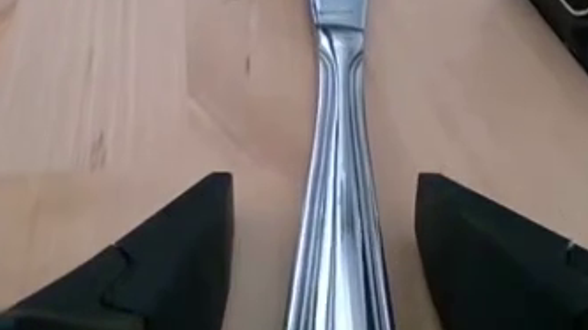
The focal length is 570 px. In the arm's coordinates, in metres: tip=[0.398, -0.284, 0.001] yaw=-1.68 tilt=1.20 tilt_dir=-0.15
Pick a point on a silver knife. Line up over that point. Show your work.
Silver knife: pixel (334, 83)
Where the gripper would land: (327, 203)
Gap right in the picture ~ 0.001 m
Gap up in the picture ~ 0.025 m
Picture right, in the arm's axes = (cos(yaw), sin(yaw)) = (cos(-1.68), sin(-1.68)) = (-0.109, -0.994)
Picture up, in the arm's axes = (-sin(yaw), cos(yaw)) = (0.994, -0.109)
Move = gap right * picture right + gap up * picture up = 0.001 * (-0.109, -0.994) + 0.025 * (0.994, -0.109) = (0.025, -0.004) m
New position = tip + move = (0.398, -0.284) + (0.025, -0.004) = (0.423, -0.288) m
Distance to move = sqrt(0.025**2 + (-0.004)**2) = 0.025 m
Lined up already (within 0.02 m)? 0.025 >= 0.02, so no
